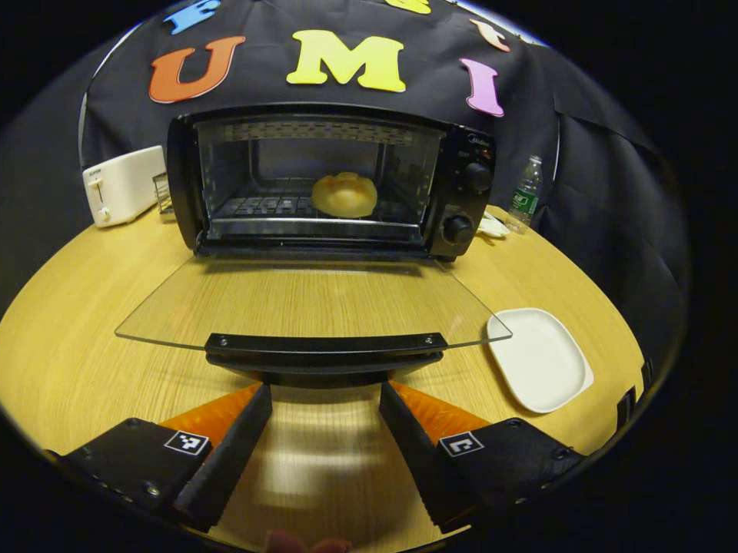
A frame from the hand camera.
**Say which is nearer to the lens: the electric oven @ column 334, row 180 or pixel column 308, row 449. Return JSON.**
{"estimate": "pixel column 308, row 449"}

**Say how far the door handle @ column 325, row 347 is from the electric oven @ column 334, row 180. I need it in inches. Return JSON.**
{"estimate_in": 7.8}

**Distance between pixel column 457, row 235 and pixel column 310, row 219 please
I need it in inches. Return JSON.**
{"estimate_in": 6.0}

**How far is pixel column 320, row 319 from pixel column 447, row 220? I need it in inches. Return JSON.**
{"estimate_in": 6.7}

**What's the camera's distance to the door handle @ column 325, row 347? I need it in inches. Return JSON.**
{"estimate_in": 4.3}

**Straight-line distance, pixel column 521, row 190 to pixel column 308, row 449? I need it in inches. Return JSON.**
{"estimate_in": 21.9}

